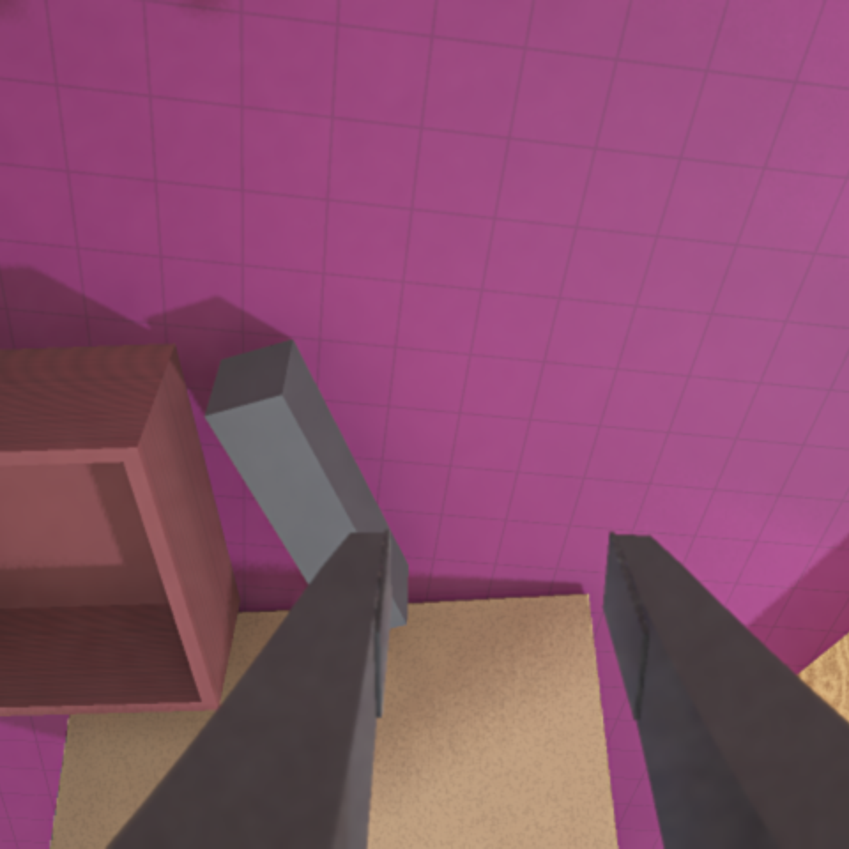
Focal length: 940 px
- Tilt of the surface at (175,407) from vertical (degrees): 0
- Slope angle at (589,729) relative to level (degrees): 67
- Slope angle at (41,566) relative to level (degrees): 0
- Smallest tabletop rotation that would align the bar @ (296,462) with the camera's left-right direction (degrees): 71
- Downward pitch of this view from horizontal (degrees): 51
